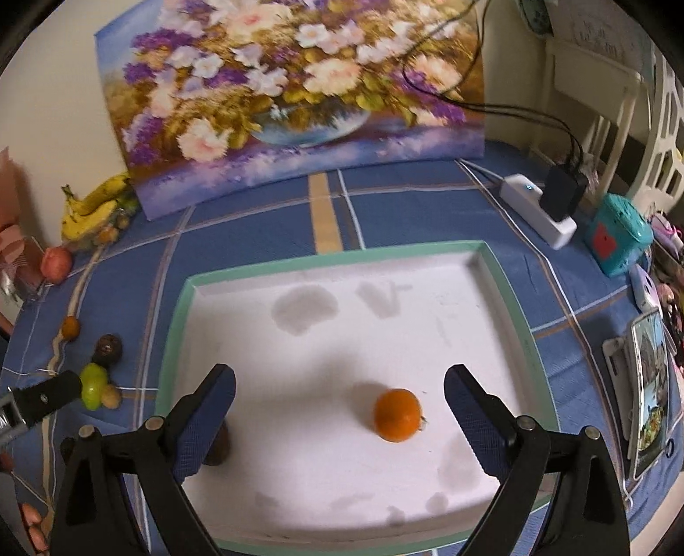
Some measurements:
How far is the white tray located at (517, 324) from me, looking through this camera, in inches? The white tray located at (517, 324) appears at a camera distance of 7.1 inches.
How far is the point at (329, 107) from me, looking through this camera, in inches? The point at (329, 107) appears at a camera distance of 12.4 inches.
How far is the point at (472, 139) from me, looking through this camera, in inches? The point at (472, 139) appears at a camera distance of 14.0 inches.
